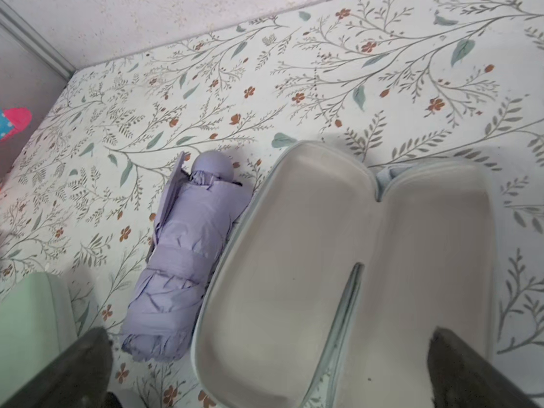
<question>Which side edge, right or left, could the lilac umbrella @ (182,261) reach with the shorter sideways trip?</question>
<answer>left</answer>
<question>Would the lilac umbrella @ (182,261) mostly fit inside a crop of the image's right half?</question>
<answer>no</answer>
